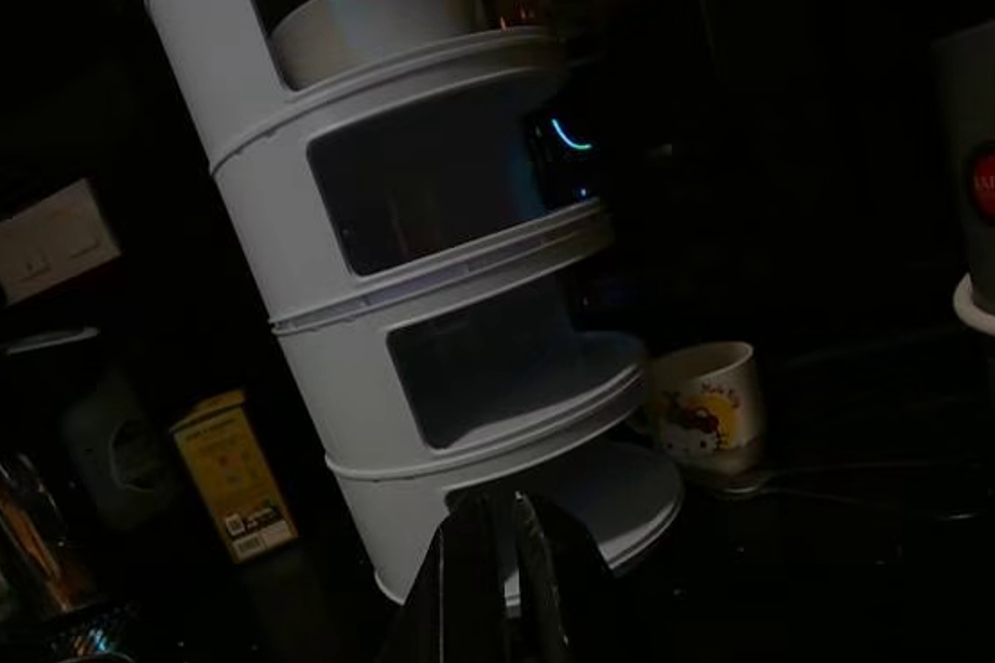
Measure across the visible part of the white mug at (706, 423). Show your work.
Real size ≈ 9.8 cm
Endpoints: (706, 344), (706, 469)
Apparent size = 469 - 344 = 125 px
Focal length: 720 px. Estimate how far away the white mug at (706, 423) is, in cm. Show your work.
Distance from the camera = focal length * real size / apparent size = 720 * 9.8 / 125 = 56.4 cm
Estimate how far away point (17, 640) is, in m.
0.66
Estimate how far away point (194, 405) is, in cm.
72.5
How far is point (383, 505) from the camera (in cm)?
45.7
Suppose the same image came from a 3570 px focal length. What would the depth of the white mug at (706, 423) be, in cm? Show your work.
Distance from the camera = focal length * real size / apparent size = 3570 * 9.8 / 125 = 279.9 cm
